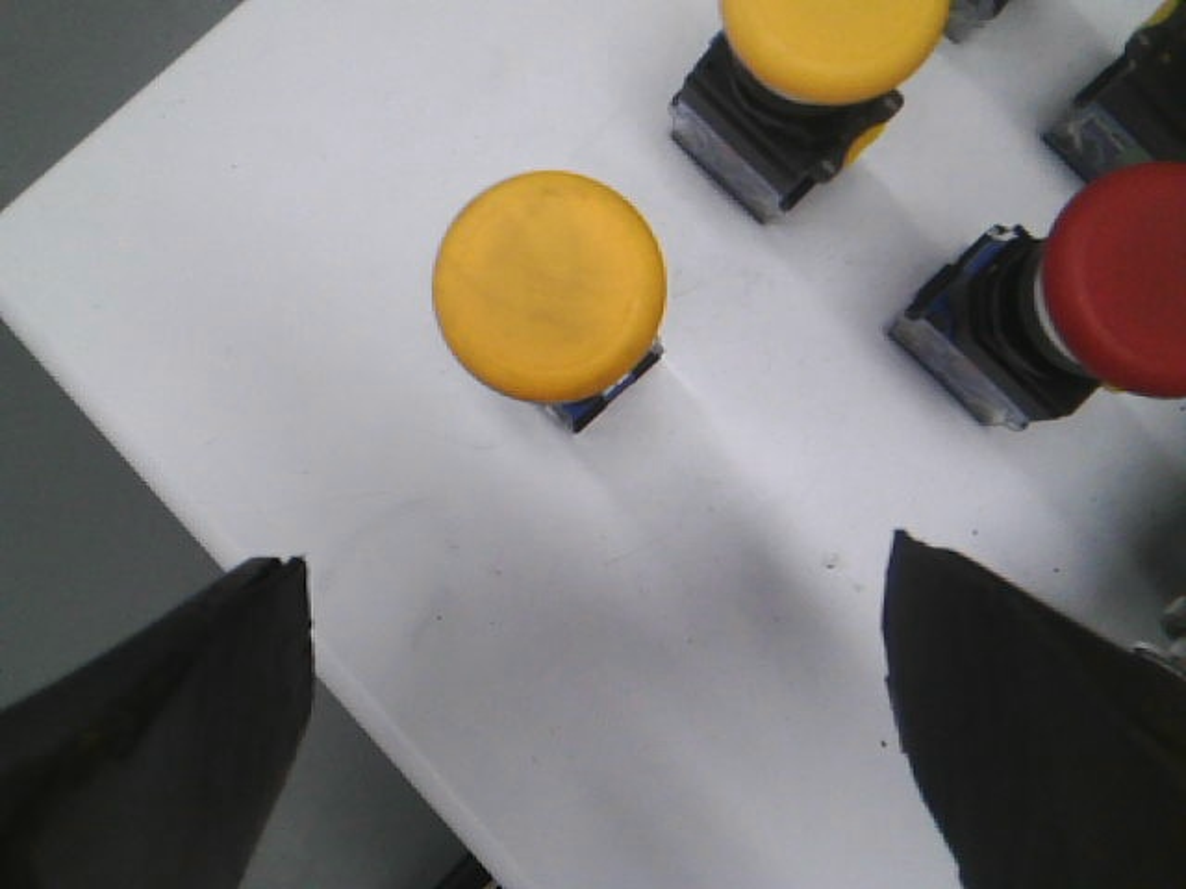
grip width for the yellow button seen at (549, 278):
3.7 centimetres
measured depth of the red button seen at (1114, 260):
14.4 centimetres
